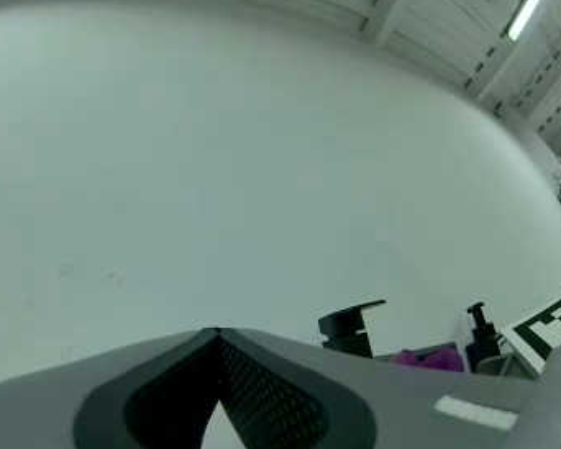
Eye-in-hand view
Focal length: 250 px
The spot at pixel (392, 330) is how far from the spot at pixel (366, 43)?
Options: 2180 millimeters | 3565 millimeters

2180 millimeters

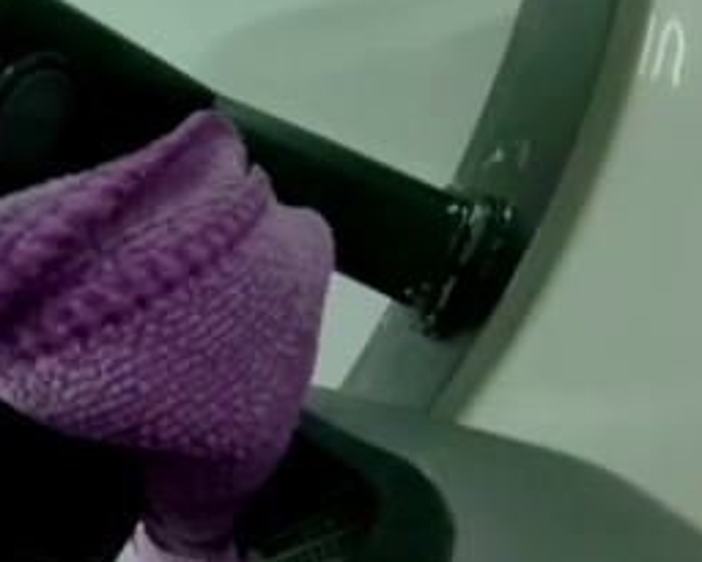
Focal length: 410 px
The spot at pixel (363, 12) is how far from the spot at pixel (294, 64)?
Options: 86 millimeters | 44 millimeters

44 millimeters

